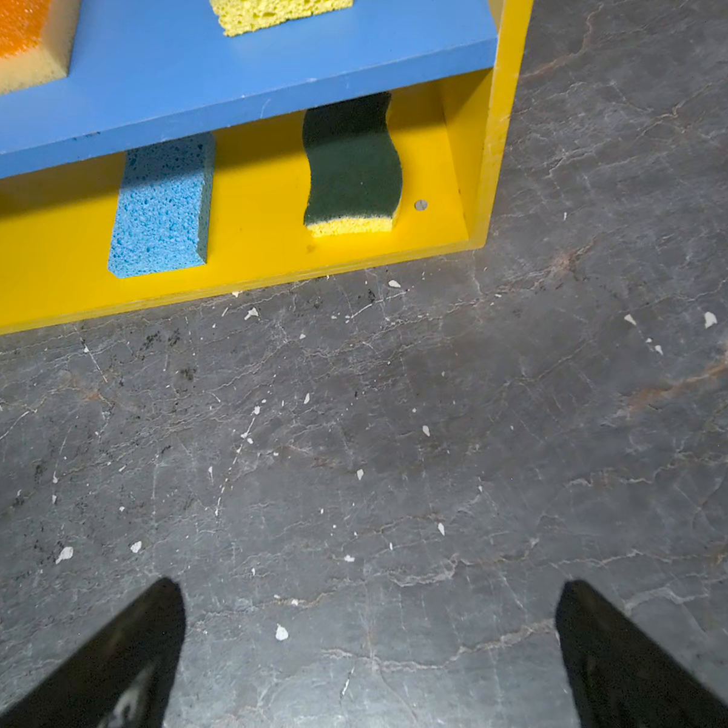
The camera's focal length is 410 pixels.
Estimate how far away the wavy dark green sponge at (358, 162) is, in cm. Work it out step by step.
Physical size ≈ 6.8 cm
Edges: (309, 164), (400, 162)
Size in the image = sqrt((400 - 309)^2 + (164 - 162)^2) = 91 px
Depth = focal length * physical size / size in the image = 410 * 6.8 / 91 = 30.6 cm
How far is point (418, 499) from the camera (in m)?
0.26
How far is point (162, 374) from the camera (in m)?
0.31
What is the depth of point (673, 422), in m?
0.25
